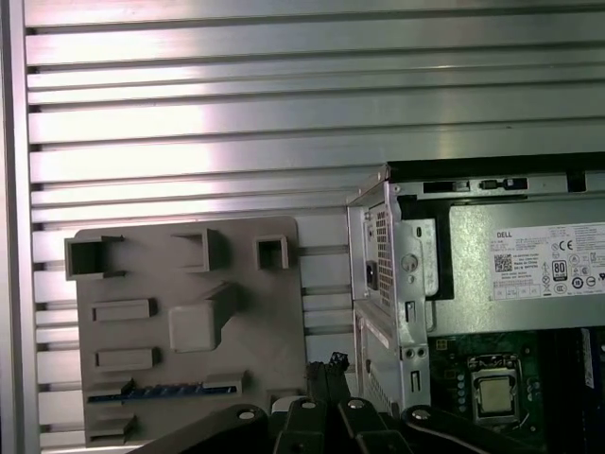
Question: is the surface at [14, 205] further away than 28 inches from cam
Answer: no

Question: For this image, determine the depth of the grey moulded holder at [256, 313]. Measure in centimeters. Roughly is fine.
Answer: The grey moulded holder at [256, 313] sits about 37 centimeters away.

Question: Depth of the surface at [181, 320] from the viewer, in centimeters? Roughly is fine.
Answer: Looks like 23 centimeters.

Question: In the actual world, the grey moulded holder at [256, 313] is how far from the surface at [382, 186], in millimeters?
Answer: roughly 195 millimeters

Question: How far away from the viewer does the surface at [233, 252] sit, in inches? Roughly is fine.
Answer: About 14 inches.

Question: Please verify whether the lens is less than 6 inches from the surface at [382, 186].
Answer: no

